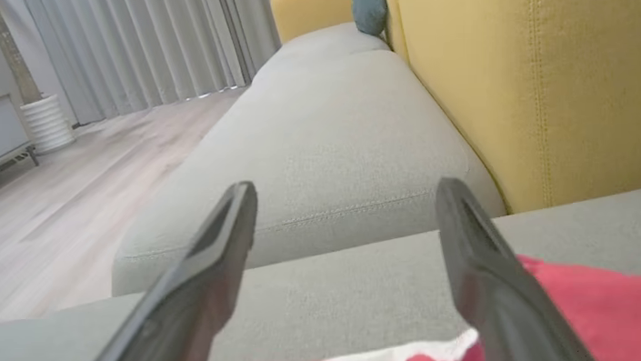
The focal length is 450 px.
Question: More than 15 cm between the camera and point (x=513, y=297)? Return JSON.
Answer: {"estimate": false}

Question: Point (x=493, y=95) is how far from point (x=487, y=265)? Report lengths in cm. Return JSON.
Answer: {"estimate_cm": 53.1}

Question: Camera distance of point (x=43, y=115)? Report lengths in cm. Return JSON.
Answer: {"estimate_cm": 316.3}

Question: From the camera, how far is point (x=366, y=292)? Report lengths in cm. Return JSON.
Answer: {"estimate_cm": 35.3}

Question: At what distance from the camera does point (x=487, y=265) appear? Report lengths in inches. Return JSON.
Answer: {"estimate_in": 3.2}

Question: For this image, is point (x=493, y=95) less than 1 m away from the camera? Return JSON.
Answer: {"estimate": true}

